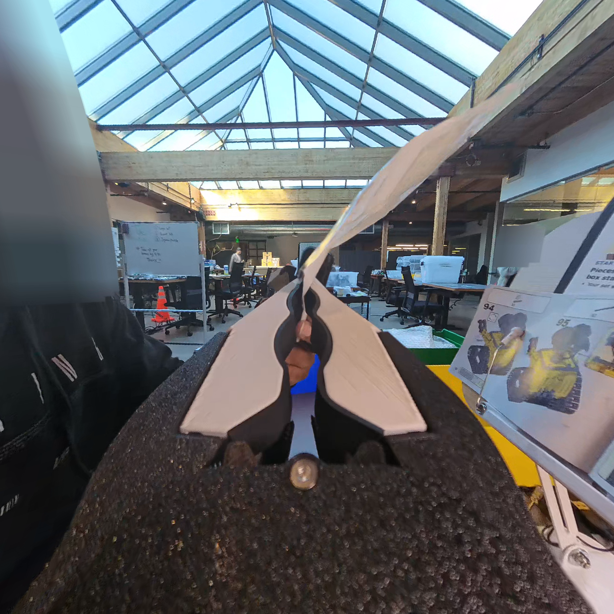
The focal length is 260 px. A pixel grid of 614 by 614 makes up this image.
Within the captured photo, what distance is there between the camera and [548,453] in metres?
0.187

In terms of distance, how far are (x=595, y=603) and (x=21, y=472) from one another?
54.0 centimetres

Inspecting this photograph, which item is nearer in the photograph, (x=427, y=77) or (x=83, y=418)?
(x=83, y=418)

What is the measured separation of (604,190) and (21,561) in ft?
19.663

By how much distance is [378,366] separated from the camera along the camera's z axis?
8.2cm

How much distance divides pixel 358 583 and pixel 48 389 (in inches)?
15.16

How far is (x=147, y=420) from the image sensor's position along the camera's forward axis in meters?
0.065

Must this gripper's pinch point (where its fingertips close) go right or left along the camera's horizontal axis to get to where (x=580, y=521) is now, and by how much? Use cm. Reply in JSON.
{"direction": "right", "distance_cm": 32.4}

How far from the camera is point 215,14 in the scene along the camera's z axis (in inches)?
169.59

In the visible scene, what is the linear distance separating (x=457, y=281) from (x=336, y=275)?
2246 millimetres

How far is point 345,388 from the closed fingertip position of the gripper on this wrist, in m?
0.088

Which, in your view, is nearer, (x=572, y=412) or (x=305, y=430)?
(x=572, y=412)

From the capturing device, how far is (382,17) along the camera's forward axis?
13.624 feet

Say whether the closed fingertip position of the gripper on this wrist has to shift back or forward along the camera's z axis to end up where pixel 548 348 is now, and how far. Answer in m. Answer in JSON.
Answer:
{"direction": "forward", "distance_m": 0.074}

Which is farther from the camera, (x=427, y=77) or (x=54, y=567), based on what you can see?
(x=427, y=77)

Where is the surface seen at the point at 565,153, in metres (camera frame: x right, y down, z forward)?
(4.016, -2.389, 3.997)

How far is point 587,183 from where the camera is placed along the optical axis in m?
3.861

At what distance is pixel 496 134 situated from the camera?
15.111ft

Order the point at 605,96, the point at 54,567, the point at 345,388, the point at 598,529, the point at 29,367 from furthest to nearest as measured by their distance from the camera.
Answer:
1. the point at 605,96
2. the point at 598,529
3. the point at 29,367
4. the point at 345,388
5. the point at 54,567

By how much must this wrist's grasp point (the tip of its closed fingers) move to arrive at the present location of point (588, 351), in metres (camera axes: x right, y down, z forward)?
(0.212, 0.048, 0.041)

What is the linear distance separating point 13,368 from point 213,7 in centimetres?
642.4

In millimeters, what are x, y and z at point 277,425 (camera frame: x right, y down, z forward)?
(-8, 33, 72)

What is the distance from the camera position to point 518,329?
0.885 feet

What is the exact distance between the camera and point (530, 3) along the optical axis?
3248mm

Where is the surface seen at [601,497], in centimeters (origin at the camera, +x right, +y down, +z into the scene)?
(17.5, 11.3, 15.3)

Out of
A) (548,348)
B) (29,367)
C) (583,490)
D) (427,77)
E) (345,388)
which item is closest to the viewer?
(345,388)

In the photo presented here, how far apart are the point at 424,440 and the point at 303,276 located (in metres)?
0.086
